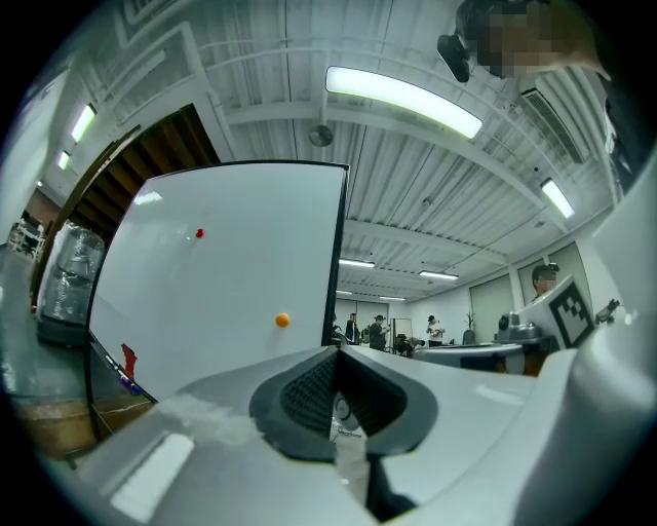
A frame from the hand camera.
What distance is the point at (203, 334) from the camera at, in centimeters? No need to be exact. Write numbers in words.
Twenty-nine centimetres.
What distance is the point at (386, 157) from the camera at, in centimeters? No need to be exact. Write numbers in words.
One hundred forty-four centimetres.
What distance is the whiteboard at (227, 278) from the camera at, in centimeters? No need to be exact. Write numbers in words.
Thirty-four centimetres.
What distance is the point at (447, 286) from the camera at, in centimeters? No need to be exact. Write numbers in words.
Four hundred thirty centimetres.
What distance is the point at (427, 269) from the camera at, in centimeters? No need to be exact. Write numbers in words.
Three hundred eighty-seven centimetres.
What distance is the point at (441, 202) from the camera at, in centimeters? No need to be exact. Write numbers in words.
One hundred eighty-five centimetres.
